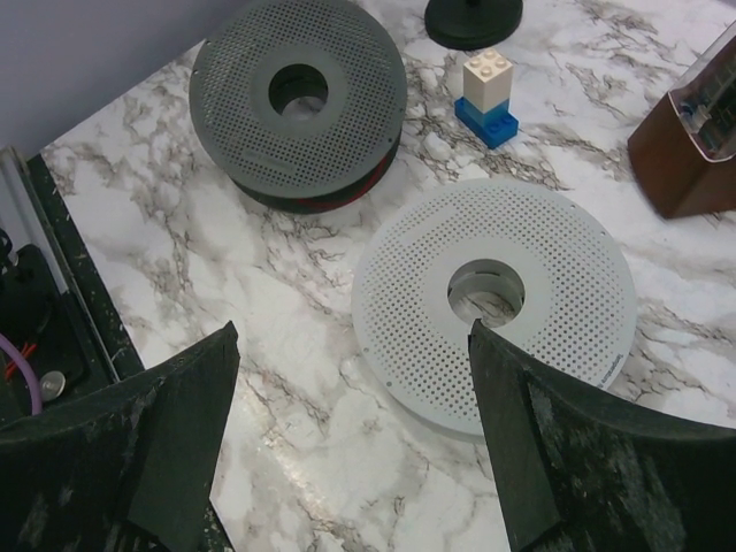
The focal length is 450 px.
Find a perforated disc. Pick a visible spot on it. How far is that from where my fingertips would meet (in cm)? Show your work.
Where the fingertips would meet: at (352, 338), depth: about 14.9 cm
Perforated disc: at (510, 238), depth: about 34.2 cm
Ahead = object depth - fingertip depth = 34.2 - 14.9 = 19.3 cm
Right of the fingertips: about 11.1 cm
Down from the fingertips: about -5.0 cm
Distance = sqrt(ahead^2 + right^2 + down^2) = sqrt(19.3^2 + 11.1^2 + (-5.0)^2) = 22.8 cm
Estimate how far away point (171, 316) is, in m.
0.449
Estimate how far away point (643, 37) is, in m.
0.482
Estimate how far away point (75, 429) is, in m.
0.070
